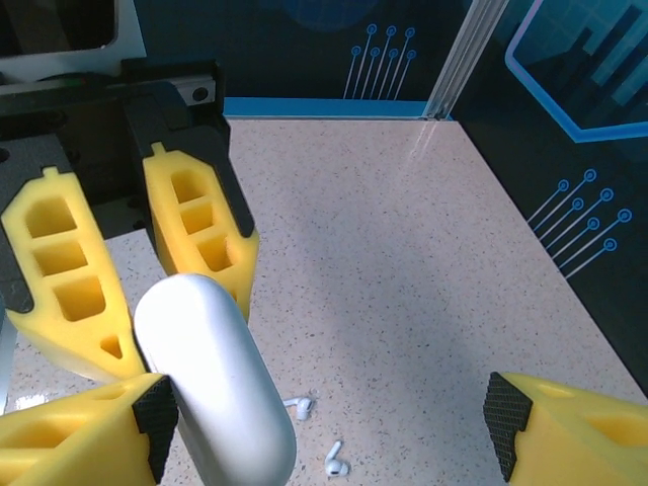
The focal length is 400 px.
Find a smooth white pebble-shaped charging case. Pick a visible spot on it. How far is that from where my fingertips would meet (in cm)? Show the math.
Where the fingertips would meet: pixel (331, 394), depth: about 9.3 cm
Smooth white pebble-shaped charging case: pixel (192, 333), depth: about 9.5 cm
Ahead = object depth - fingertip depth = 9.5 - 9.3 = 0.2 cm
Right of the fingertips: about -3.3 cm
Down from the fingertips: about -1.4 cm
Straight-line distance = sqrt(ahead^2 + right^2 + down^2) = sqrt(0.2^2 + (-3.3)^2 + (-1.4)^2) = 3.6 cm
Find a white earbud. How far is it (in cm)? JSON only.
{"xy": [336, 468], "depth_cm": 36.9}
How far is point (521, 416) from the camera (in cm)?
7.8
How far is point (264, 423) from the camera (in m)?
0.091
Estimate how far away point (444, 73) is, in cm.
77.3
